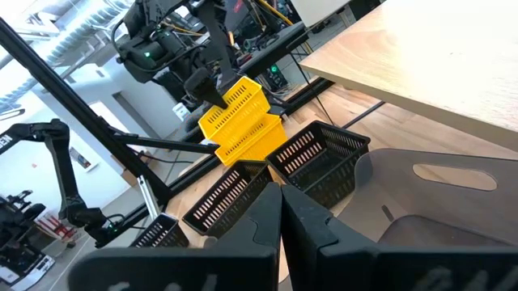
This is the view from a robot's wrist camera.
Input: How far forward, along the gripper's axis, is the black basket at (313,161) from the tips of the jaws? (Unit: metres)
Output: Approx. 0.329 m.
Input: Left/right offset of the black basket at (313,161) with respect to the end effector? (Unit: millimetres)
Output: 88 mm to the right to line up with the black basket at (313,161).
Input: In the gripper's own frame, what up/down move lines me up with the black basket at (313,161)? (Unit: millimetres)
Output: The TCP, moving up or down in the gripper frame to center on the black basket at (313,161), needs to go 130 mm down.
